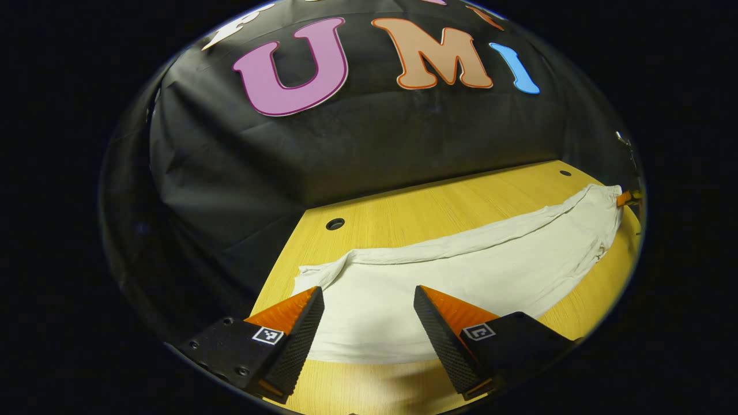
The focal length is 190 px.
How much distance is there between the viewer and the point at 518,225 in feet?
0.921

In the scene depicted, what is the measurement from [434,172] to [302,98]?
410mm

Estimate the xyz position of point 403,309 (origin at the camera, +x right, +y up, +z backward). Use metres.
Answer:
(0.048, -0.154, -0.216)

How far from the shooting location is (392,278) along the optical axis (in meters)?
0.277

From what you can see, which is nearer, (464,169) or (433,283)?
(433,283)

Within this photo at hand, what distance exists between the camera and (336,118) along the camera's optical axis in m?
0.372

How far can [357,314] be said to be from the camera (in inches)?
8.94

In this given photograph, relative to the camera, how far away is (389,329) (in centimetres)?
19.1

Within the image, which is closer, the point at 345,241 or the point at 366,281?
the point at 366,281

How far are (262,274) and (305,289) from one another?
420 mm

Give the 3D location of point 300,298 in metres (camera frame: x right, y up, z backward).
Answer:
(-0.051, -0.074, -0.117)

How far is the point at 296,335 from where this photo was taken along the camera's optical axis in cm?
7.3

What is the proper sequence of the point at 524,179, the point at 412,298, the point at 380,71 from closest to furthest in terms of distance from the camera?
the point at 412,298
the point at 380,71
the point at 524,179

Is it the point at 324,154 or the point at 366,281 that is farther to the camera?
the point at 324,154

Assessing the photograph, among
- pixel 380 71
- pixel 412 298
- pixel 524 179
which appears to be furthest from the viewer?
pixel 524 179

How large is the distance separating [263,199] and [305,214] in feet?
0.493

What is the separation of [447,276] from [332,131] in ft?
1.355

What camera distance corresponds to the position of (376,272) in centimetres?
29.7

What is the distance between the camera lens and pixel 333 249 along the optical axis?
0.404 metres

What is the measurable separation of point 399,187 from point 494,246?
13.59 inches

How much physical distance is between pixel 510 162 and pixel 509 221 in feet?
1.112

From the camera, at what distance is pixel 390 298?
0.242 m

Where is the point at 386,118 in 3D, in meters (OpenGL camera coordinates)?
(0.042, 0.247, -0.385)
